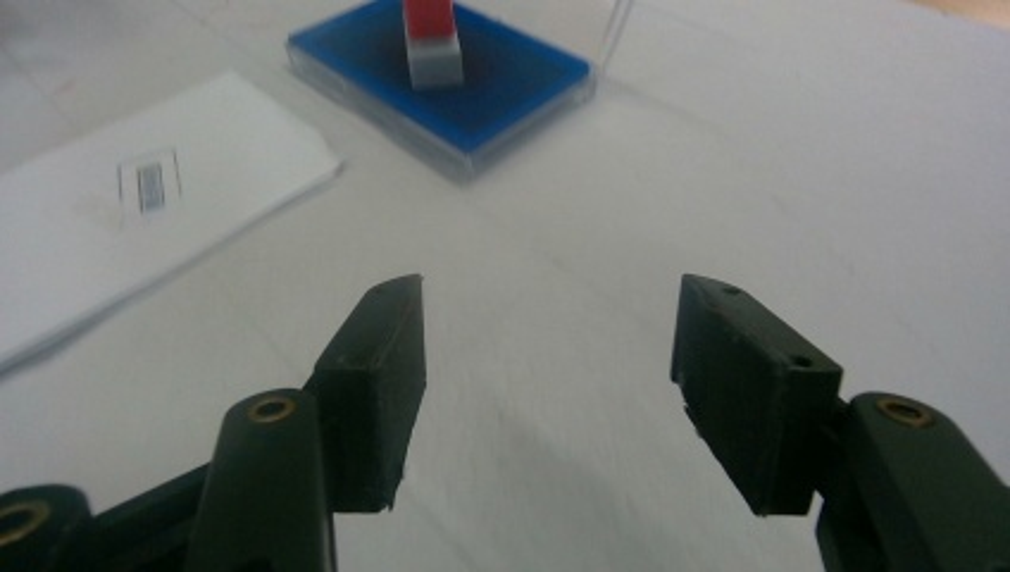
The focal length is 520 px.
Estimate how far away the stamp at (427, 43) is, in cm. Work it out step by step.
Actual size ≈ 2.3 cm
Endpoints: (405, 46), (457, 40)
Size in the image = √((457 − 405)² + (46 − 40)²) = 52 px
Depth = focal length × actual size / size in the image = 520 × 2.3 / 52 = 23.0 cm
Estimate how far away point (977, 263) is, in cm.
19.4
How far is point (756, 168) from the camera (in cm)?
22.4
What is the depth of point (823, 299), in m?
0.184
